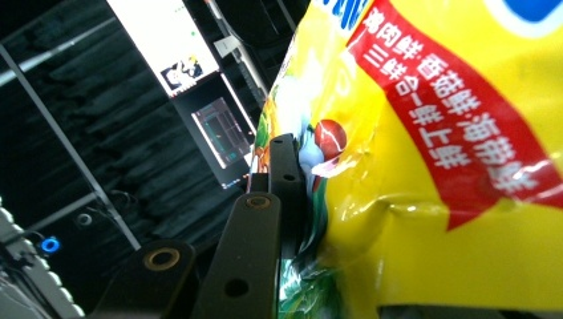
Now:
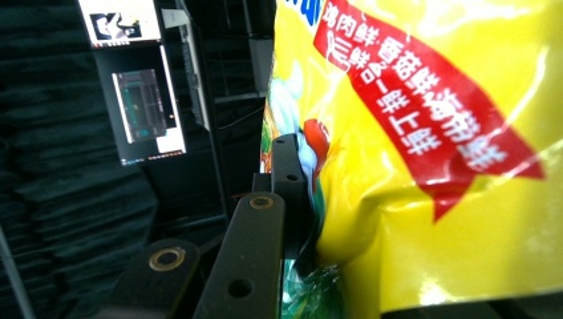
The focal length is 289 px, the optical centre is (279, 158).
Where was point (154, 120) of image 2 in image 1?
[237, 141]
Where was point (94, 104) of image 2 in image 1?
[185, 144]
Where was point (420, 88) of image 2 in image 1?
moved
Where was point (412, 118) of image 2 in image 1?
moved
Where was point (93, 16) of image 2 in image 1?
[163, 72]
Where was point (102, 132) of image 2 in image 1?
[198, 166]
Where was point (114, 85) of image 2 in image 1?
[196, 123]
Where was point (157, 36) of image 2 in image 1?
[216, 67]
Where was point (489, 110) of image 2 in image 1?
moved
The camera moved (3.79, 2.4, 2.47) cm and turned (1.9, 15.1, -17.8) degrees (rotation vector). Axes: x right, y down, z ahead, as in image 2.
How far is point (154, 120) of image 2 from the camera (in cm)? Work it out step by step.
In image 1: (237, 141)
Lens distortion: small
Without the rotation = (237, 141) rotated by (-1.9, -15.1, 17.8) degrees = (162, 124)
Shift in x = 162 - 154 = 8 px, too small to triangulate
Depth by eye ≈ 160.9 cm
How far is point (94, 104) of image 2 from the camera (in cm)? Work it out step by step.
In image 1: (185, 144)
Lens distortion: small
Without the rotation = (185, 144) rotated by (-1.9, -15.1, 17.8) degrees = (101, 108)
Shift in x = 101 - 94 = 7 px, too small to triangulate
Depth by eye ≈ 179.4 cm
